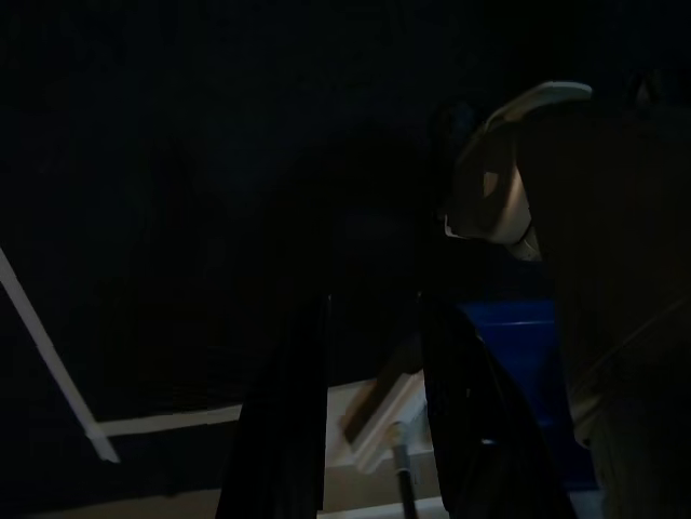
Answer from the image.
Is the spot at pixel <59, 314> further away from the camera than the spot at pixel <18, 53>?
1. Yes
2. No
1
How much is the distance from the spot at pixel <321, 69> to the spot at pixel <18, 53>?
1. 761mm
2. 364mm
2
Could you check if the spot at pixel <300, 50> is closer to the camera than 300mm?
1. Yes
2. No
2
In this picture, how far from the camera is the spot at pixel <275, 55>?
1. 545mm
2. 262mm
1
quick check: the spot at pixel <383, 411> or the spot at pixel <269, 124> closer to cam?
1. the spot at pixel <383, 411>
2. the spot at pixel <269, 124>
2
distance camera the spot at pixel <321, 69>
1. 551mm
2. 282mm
1
